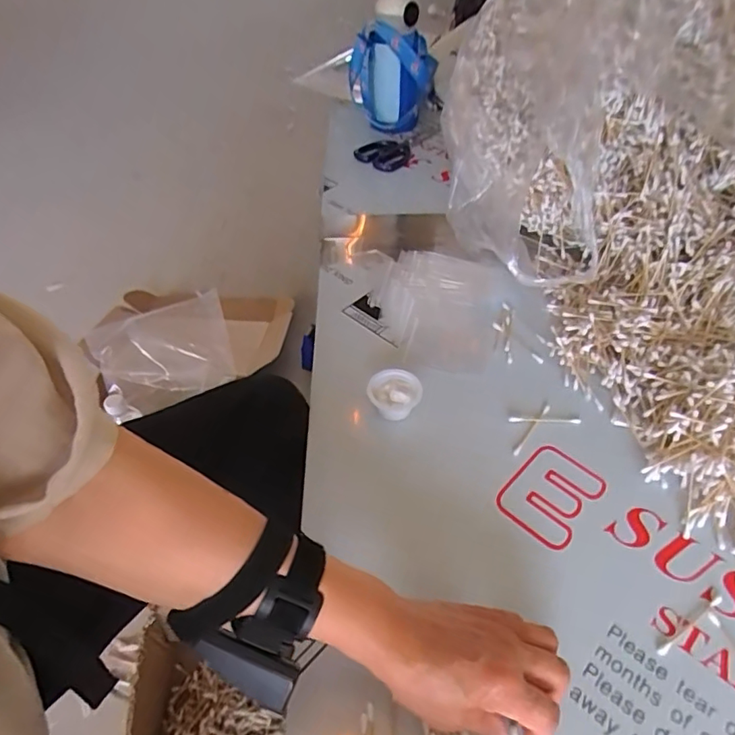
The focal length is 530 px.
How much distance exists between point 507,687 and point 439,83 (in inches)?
39.29

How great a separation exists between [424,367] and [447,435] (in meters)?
0.093

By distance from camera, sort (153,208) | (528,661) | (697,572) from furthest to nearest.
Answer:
(153,208) → (697,572) → (528,661)

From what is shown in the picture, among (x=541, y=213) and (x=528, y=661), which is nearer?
(x=528, y=661)

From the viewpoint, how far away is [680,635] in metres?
0.399

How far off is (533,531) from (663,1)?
56.6 centimetres

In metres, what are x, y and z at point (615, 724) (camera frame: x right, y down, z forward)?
(0.171, 0.246, 0.363)

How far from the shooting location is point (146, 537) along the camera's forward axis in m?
0.294

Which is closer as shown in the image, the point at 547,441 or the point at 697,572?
the point at 697,572

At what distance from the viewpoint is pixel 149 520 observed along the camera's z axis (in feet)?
0.975

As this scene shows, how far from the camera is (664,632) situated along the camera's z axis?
40.1 centimetres

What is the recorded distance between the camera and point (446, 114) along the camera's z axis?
0.753m

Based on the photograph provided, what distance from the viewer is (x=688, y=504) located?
0.464 meters

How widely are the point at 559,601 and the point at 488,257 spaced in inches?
16.78

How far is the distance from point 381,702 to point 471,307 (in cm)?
41.8

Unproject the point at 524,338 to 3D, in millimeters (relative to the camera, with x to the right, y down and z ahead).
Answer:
(183, -34, 614)

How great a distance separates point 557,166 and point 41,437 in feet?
1.982

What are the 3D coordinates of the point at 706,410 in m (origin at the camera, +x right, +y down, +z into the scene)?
(0.307, 0.039, 0.478)

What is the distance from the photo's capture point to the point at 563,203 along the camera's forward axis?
25.17 inches

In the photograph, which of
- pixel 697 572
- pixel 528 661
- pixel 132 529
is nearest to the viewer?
pixel 132 529

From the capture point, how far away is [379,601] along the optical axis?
1.112 feet

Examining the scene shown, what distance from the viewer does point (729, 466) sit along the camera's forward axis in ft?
1.478
